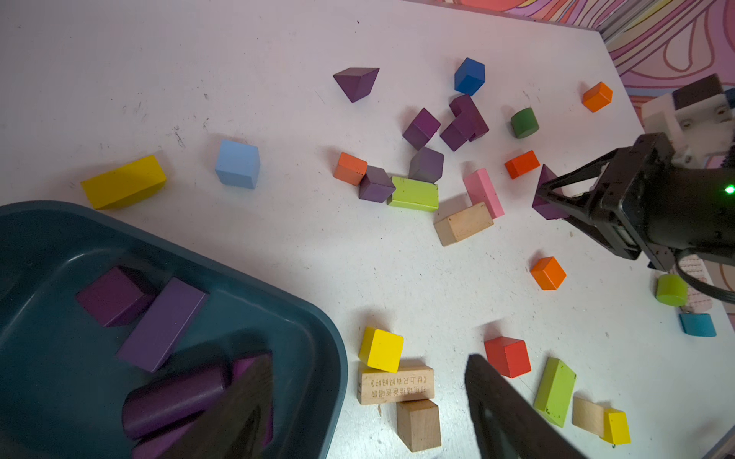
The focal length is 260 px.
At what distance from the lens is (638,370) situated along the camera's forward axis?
1.167 feet

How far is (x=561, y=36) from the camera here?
51.3cm

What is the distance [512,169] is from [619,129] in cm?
32.0

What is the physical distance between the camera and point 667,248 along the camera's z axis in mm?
213

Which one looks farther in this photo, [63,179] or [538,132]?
[538,132]

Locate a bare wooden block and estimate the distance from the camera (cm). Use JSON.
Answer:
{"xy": [395, 383], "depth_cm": 24.0}

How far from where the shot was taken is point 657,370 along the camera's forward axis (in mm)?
366

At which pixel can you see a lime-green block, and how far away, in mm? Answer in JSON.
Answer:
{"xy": [414, 193], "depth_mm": 296}

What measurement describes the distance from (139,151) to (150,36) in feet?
0.402

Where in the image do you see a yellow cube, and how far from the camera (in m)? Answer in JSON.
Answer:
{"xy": [381, 349], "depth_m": 0.228}

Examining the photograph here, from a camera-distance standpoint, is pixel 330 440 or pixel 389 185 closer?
pixel 330 440

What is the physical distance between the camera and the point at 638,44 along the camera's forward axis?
0.573 metres

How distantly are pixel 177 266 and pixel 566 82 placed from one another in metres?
0.651

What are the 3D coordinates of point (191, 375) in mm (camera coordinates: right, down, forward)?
(-128, 102, 185)

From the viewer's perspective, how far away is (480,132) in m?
0.354

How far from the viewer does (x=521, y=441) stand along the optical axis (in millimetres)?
62

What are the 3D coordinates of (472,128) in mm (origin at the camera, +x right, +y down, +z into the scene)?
(134, -117, 332)

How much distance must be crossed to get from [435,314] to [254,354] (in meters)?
0.184

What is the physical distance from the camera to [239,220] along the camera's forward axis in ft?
0.808
